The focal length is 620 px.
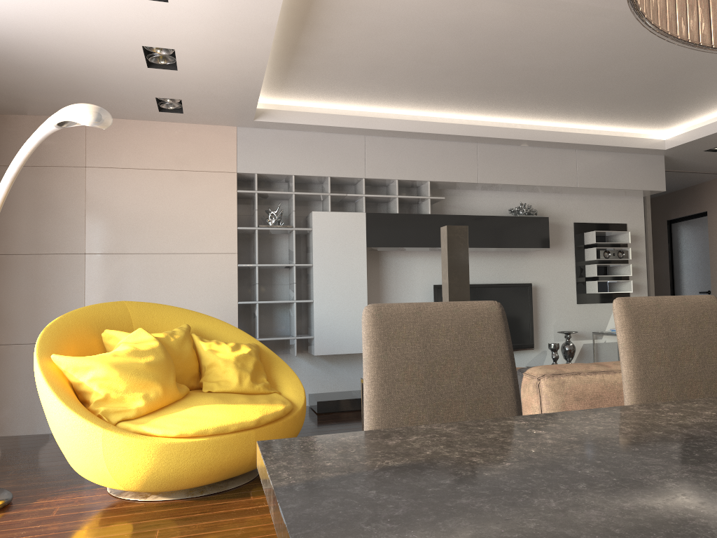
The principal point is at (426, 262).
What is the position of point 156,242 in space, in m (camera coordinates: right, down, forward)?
(-2.22, -0.17, 5.06)

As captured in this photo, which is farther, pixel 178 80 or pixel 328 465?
pixel 178 80

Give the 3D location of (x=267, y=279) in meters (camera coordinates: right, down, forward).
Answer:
(-1.46, 0.16, 5.69)

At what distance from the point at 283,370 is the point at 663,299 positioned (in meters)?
2.88

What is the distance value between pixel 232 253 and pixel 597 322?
13.1ft

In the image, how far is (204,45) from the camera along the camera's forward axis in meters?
3.65

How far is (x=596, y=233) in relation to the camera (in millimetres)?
6895

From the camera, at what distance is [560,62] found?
14.9ft

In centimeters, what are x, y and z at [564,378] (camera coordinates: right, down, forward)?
(56, 47, 251)

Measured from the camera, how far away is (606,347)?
6885mm

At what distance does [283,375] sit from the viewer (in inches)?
157

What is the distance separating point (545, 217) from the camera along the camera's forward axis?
6296 millimetres

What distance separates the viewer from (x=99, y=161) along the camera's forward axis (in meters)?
4.96

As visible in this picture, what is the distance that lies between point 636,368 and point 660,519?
1.09 meters

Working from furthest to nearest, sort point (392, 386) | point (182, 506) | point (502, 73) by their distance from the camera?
point (502, 73) > point (182, 506) > point (392, 386)

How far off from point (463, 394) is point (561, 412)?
0.36 meters

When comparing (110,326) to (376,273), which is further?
(376,273)

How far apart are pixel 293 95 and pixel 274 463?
15.5 ft

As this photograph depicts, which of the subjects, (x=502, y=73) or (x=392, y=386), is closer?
(x=392, y=386)

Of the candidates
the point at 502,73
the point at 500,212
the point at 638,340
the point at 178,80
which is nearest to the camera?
the point at 638,340

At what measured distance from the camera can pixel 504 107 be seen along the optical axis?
18.4ft

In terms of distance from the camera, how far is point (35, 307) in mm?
4799

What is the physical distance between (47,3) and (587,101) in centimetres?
412
